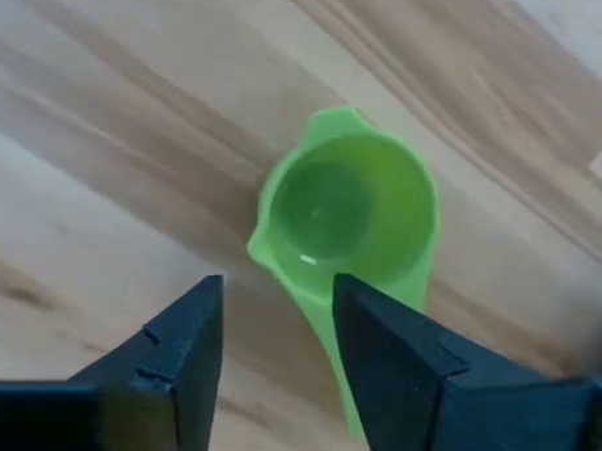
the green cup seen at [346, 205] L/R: right
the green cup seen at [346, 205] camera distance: 182 mm
